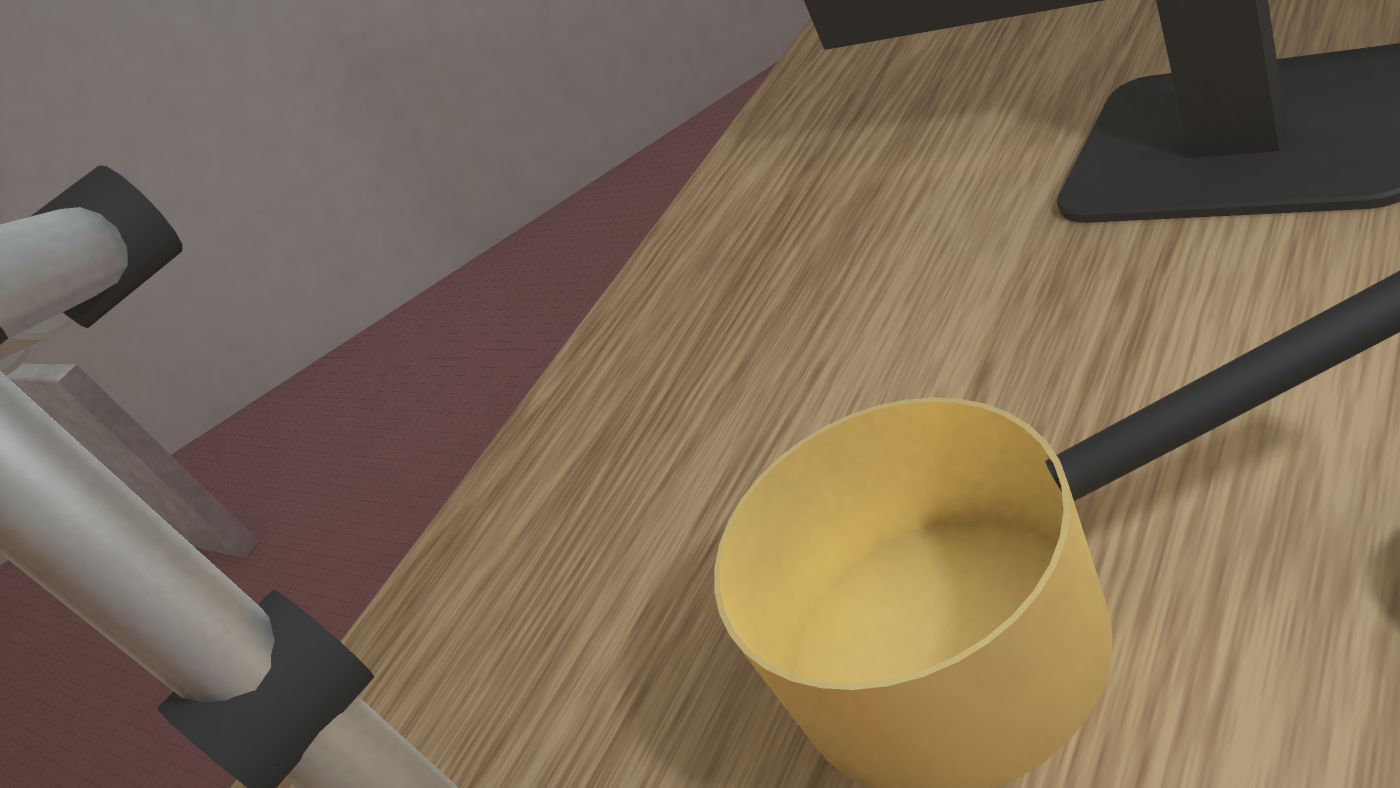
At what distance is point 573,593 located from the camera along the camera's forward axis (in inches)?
28.27

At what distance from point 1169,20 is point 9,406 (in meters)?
0.655

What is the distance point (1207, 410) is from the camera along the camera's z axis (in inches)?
18.41

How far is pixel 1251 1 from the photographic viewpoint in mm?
654

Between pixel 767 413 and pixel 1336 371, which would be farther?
pixel 767 413

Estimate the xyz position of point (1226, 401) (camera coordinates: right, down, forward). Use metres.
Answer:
(0.221, 0.003, 0.465)

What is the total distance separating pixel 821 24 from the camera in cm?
85.0

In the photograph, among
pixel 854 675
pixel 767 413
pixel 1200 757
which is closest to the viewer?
pixel 1200 757

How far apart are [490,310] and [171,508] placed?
0.966m

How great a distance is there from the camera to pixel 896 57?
3.549 feet

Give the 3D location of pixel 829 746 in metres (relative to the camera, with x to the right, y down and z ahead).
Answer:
(0.060, 0.163, 0.511)

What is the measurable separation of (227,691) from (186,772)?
2.082 meters

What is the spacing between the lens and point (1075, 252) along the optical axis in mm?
745

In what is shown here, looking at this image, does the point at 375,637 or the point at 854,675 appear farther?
the point at 375,637

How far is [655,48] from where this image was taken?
131.80 inches

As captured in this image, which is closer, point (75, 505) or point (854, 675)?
point (75, 505)

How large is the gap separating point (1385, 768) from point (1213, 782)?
0.063 meters

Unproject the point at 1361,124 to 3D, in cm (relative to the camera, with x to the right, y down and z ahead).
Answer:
(41.7, -17.0, 69.6)

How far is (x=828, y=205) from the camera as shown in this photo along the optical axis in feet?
3.062

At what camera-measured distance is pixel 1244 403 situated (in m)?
0.464

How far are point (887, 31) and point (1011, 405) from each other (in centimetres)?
32.3

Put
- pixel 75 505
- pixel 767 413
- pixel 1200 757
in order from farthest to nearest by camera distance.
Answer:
1. pixel 767 413
2. pixel 1200 757
3. pixel 75 505

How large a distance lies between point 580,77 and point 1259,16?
111.28 inches
